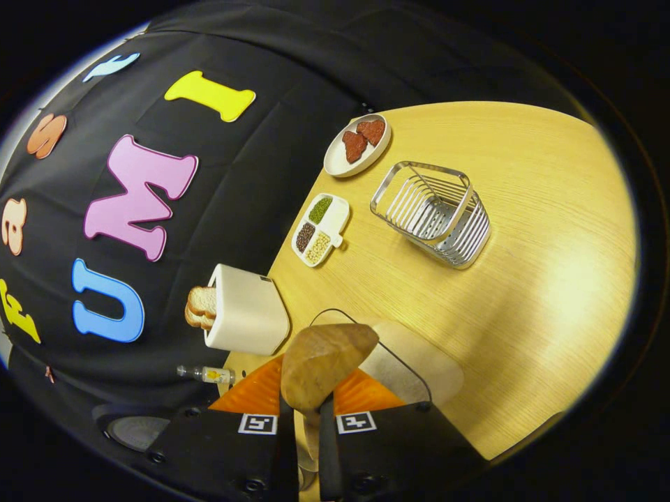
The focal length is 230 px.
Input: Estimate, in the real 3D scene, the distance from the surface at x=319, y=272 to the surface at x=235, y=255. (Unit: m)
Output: 0.360
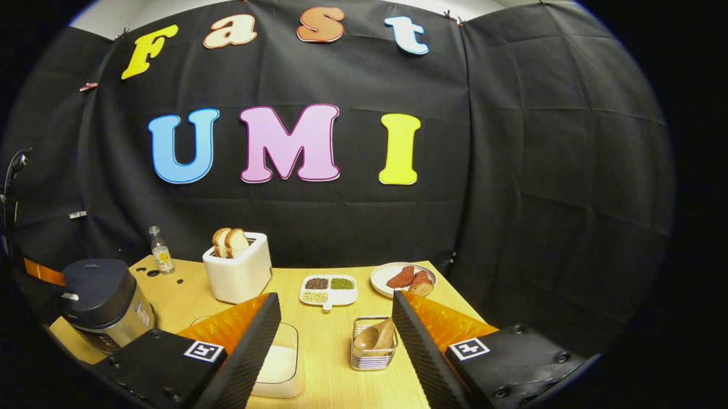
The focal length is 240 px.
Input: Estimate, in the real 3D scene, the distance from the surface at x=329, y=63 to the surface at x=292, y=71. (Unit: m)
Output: 0.152
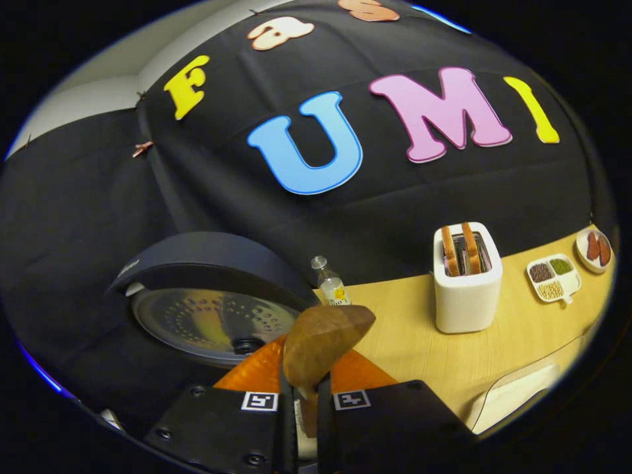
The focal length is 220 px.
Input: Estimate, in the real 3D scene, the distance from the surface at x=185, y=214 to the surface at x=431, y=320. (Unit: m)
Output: 0.904
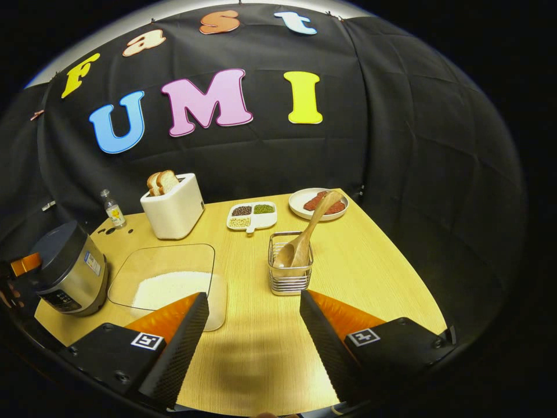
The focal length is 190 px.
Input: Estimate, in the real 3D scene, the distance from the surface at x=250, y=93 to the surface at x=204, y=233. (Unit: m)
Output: 0.657
